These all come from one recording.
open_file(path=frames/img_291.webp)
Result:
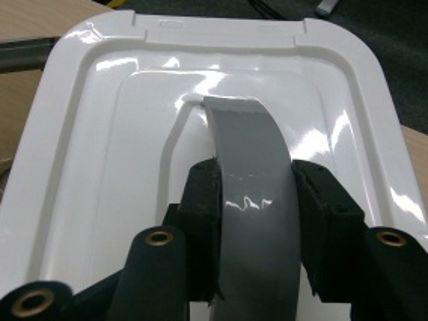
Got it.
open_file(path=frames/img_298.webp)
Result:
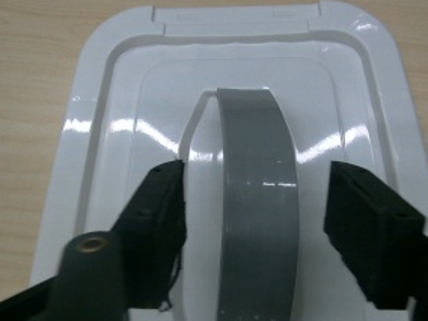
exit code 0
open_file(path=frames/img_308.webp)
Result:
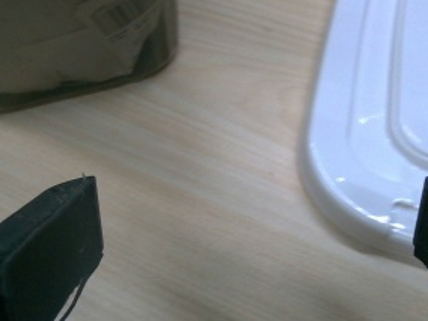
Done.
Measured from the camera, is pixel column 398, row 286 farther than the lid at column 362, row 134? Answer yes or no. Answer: No
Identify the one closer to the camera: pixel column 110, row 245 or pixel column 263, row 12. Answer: Pixel column 110, row 245
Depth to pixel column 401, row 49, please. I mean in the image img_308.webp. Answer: 169 mm
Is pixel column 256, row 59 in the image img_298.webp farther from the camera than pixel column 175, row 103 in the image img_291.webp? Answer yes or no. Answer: No
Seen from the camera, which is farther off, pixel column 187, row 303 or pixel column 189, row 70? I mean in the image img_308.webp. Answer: Pixel column 189, row 70
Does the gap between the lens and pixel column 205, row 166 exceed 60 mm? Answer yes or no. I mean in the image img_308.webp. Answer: Yes
